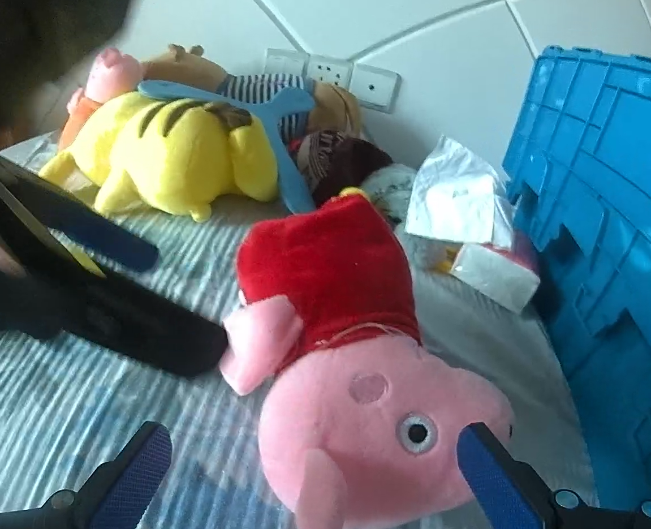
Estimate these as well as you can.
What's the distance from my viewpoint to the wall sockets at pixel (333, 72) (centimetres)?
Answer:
56.9
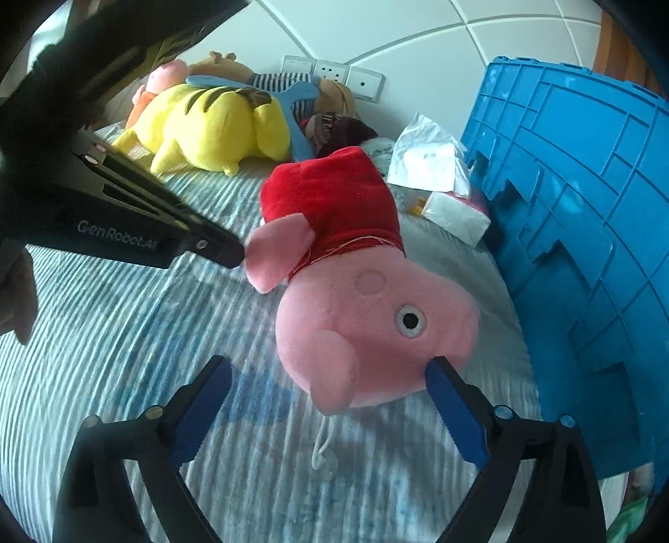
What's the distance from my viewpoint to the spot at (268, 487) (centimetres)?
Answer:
10.8
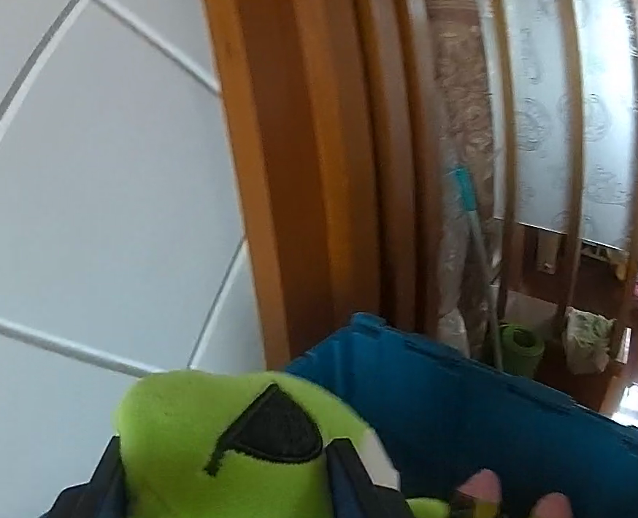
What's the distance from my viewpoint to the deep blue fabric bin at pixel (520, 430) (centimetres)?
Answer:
35.7
